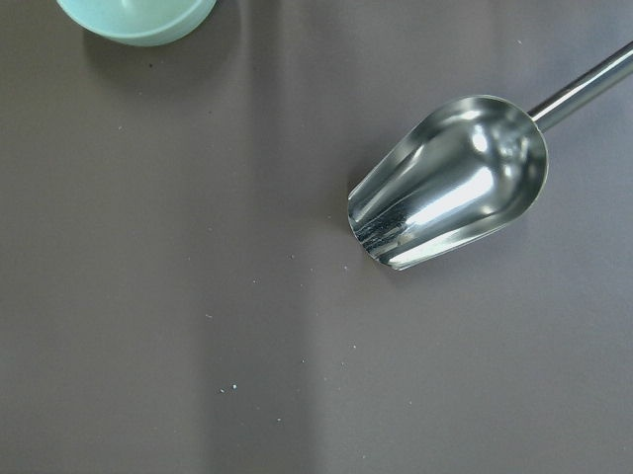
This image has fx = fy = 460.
As far as I can tell, the surface at [397, 64] is 367 millimeters from the camera.
The metal scoop seen at [450, 184] has a depth from the camera of 335 millimeters.
The surface at [32, 116] and the metal scoop seen at [450, 184] sit about 351 millimeters from each other.
The range from the camera to the surface at [436, 218] is 340 millimeters.
A straight line from the surface at [159, 289] to the surface at [397, 64] would be 266 millimeters long.
The surface at [6, 42] lies at roughly 393 millimeters from the camera.
The camera sees the surface at [31, 398] at a depth of 383 millimeters.
